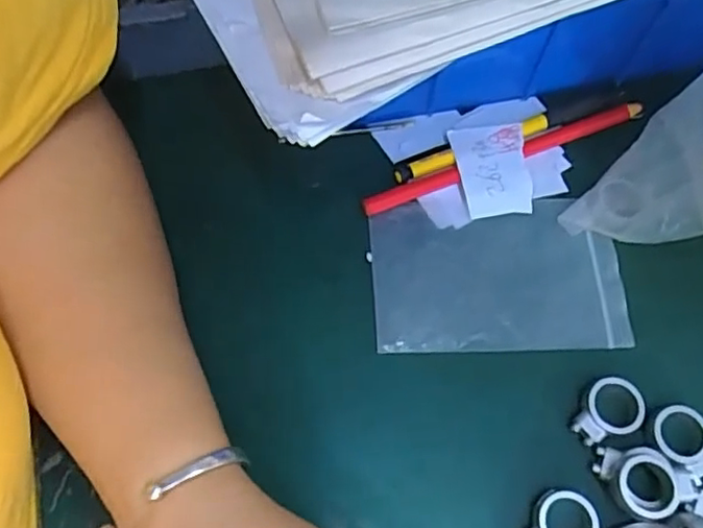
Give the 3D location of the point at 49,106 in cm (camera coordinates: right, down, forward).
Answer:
(-11.0, -5.7, 23.0)

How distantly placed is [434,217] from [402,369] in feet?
0.269

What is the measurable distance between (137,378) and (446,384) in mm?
139

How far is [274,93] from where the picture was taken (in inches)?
9.43

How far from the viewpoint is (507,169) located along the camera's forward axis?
1.084ft

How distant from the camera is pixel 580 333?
0.306 metres

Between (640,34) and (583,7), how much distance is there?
0.100m

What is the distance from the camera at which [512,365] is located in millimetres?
300

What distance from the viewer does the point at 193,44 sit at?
0.322 metres

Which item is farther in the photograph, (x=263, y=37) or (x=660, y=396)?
(x=660, y=396)

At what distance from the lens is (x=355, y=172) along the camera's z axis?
0.339 meters

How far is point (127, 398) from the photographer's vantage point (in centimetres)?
22.7

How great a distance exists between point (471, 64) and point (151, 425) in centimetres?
23.0

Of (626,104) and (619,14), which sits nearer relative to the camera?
(619,14)

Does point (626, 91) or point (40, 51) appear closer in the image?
point (40, 51)

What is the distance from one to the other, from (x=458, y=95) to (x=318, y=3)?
122mm

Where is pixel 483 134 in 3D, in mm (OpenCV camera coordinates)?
(70, -69, 337)

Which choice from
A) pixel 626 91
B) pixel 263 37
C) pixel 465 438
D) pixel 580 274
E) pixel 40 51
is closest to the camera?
pixel 40 51

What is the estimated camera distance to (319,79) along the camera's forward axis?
0.756 ft

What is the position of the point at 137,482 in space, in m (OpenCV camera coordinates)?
(-0.074, 0.075, 0.218)

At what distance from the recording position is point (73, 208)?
25.2 cm

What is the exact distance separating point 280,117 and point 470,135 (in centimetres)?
13.6

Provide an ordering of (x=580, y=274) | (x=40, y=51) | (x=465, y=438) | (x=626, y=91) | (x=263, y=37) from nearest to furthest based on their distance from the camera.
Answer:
(x=40, y=51) < (x=263, y=37) < (x=465, y=438) < (x=580, y=274) < (x=626, y=91)
